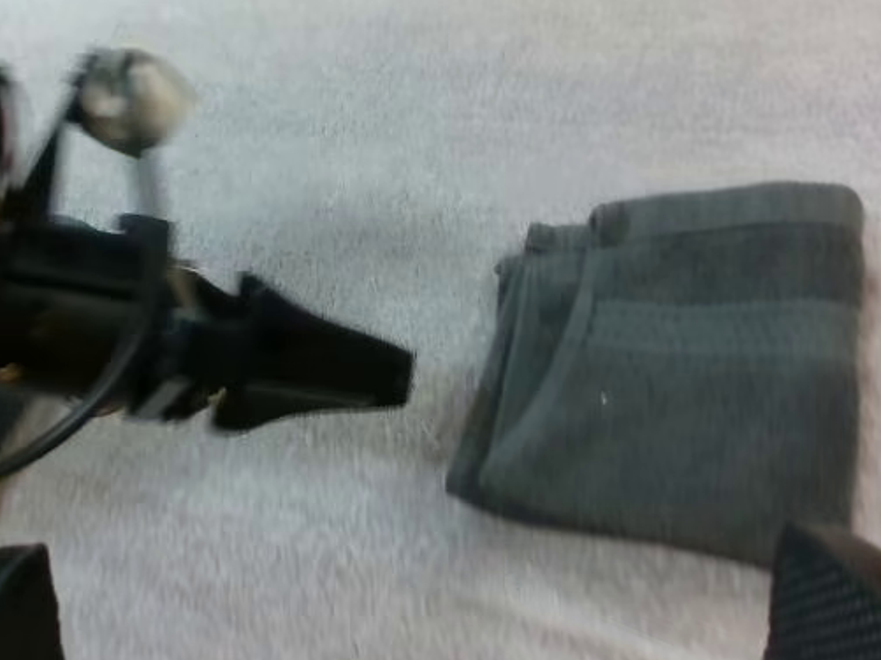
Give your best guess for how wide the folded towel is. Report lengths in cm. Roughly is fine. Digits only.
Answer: 16
